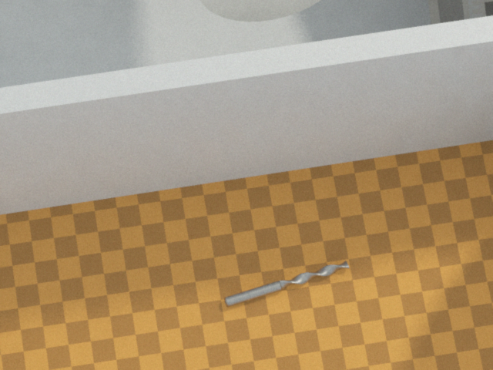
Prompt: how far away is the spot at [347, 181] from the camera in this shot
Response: about 0.866 m

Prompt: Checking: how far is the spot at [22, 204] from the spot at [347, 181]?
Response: about 0.143 m

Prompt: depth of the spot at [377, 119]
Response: about 0.822 m

